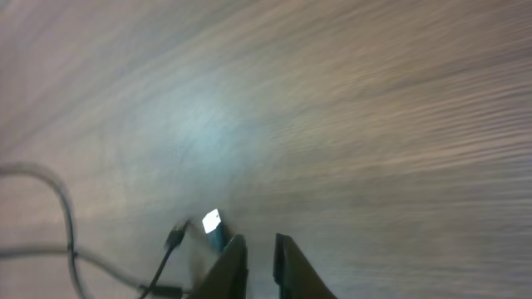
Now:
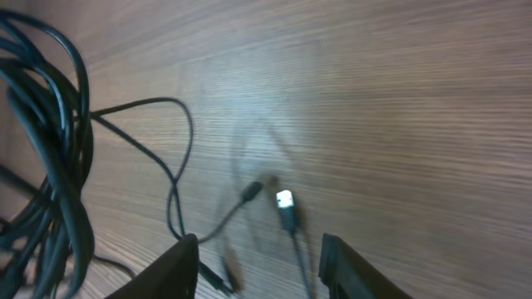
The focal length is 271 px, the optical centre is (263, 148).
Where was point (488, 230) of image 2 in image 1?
[363, 218]
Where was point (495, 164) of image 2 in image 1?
[353, 162]
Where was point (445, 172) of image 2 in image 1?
[323, 178]
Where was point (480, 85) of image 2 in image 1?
[326, 100]
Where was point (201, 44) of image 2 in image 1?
[112, 109]
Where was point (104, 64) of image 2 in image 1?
[28, 146]
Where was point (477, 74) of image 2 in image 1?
[322, 91]
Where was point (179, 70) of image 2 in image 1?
[98, 137]
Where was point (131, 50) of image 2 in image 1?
[52, 127]
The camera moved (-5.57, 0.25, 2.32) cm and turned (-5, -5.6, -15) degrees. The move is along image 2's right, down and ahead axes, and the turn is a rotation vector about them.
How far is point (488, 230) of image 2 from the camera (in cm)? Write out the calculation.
Same point in image 1: (363, 218)
Lens distortion: small
Without the rotation = (363, 218) rotated by (5, 5.6, 15) degrees = (372, 223)
Parallax in x = 372 − 488 = -116 px
Pixels from centre = 372 − 263 = 109 px
Depth = (focal length × move right − pixels from centre × move ahead) / parallax = (271 × (-5.57) − 109 × 2.32) / (-116) = (-1509.47 − 252.88) / (-116) = -1762.35 / (-116) = 15.2 cm
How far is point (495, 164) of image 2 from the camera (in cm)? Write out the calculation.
Same point in image 1: (353, 162)
Lens distortion: small
Without the rotation = (353, 162) rotated by (5, 5.6, 15) degrees = (379, 166)
Parallax in x = 379 − 495 = -116 px
Pixels from centre = 379 − 263 = 116 px
Depth = (focal length × move right − pixels from centre × move ahead) / parallax = (271 × (-5.57) − 116 × 2.32) / (-116) = (-1509.47 − 269.12) / (-116) = -1778.59 / (-116) = 15.3 cm
